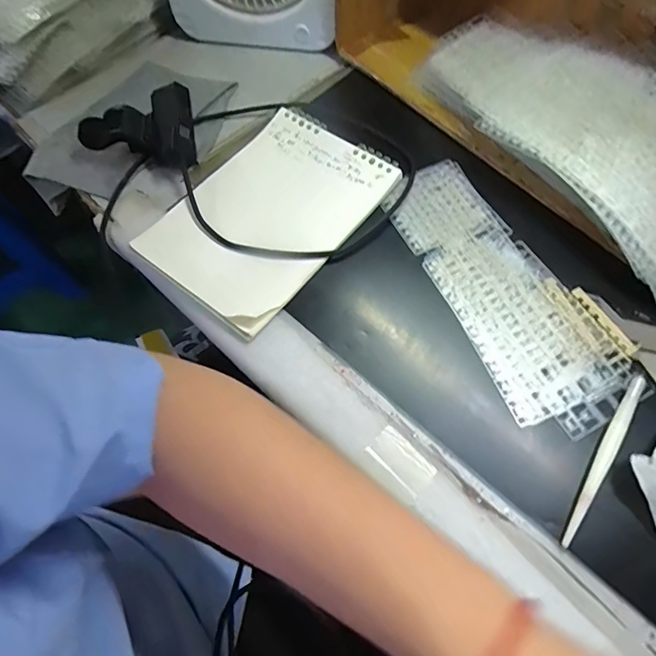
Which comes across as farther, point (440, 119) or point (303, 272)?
point (440, 119)

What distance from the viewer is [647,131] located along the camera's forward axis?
13.65 inches

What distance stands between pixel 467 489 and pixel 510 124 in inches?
11.74

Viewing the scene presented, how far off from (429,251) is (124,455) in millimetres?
278

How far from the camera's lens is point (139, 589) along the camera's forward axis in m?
0.364

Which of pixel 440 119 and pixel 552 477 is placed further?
pixel 440 119

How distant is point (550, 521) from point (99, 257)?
1.170 meters

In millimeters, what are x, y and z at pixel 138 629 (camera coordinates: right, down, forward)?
(-149, 237, 349)

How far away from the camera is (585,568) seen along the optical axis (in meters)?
0.273

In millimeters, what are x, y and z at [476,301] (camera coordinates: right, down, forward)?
(119, -21, 359)

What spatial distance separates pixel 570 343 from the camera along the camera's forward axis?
338 mm

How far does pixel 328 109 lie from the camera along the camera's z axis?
478 millimetres

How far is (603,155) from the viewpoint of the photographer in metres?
0.349

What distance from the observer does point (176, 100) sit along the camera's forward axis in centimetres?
40.8

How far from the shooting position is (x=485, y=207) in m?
0.403

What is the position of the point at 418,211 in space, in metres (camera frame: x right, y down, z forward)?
(0.082, -0.106, 0.403)

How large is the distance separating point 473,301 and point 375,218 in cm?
11.3

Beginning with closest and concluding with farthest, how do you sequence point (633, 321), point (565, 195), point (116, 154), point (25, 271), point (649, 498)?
point (649, 498) < point (633, 321) < point (565, 195) < point (116, 154) < point (25, 271)

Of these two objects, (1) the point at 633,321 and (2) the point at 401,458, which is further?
(1) the point at 633,321

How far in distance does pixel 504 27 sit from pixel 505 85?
7.9 cm

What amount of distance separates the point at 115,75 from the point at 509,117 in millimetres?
419

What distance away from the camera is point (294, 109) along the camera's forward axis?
452 millimetres

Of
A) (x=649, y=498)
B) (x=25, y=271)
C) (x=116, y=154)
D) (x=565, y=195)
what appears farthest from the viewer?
(x=25, y=271)
